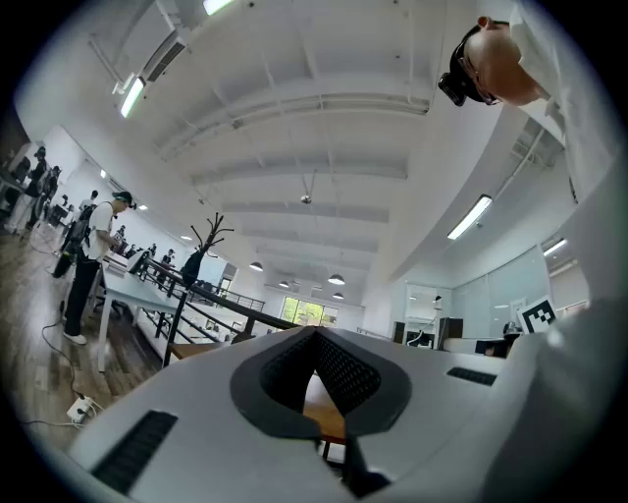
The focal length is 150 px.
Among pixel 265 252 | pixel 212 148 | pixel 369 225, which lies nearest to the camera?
pixel 212 148

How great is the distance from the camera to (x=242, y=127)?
1.97 metres

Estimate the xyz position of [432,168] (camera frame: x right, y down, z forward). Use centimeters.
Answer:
(137.4, -99.6, 133.2)

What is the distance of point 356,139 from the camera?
2087mm

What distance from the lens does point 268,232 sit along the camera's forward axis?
572.5 cm

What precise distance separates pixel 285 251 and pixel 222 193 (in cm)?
350.1

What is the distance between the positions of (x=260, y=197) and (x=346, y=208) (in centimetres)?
254.4

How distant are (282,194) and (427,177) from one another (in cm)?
333.8

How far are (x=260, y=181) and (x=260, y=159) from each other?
2.468 feet

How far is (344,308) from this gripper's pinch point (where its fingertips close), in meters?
8.04

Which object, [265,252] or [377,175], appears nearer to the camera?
[377,175]

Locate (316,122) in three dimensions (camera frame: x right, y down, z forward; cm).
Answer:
(2.5, -213.9, 196.0)

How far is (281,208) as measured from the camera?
171.71 inches

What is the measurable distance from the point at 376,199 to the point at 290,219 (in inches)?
106.94

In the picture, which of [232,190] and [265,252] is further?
[265,252]

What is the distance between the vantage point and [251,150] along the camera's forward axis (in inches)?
104.29

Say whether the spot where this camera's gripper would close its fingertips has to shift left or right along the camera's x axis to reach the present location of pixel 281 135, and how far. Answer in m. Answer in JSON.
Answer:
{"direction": "left", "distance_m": 0.631}

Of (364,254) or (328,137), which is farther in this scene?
(364,254)

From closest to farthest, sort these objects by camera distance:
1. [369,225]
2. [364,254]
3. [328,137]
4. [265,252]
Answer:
1. [328,137]
2. [369,225]
3. [364,254]
4. [265,252]

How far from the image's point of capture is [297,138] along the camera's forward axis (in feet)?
7.52

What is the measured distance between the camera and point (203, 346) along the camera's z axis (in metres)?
0.76

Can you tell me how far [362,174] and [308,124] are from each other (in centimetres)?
130.1

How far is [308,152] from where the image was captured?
2.54 metres

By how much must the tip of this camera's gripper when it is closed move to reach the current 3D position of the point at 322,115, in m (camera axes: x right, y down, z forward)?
(0.105, -2.157, 1.671)

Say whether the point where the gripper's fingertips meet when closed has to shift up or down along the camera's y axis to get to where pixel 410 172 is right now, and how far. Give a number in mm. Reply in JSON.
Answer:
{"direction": "up", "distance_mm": 1432}

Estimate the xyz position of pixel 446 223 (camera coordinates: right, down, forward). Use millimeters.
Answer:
(1346, -305, 1207)

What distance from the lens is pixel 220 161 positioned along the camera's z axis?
3028 millimetres
